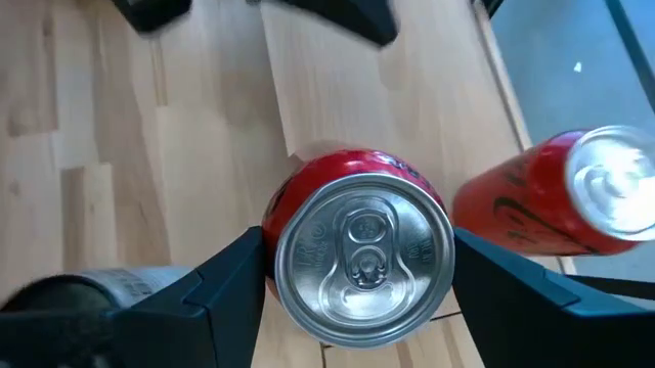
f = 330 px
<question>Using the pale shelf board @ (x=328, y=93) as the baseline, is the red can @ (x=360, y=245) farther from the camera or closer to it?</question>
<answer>Closer</answer>
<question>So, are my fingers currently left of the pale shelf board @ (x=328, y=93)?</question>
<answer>No</answer>
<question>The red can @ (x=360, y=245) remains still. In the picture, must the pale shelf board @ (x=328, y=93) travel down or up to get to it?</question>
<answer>Down</answer>
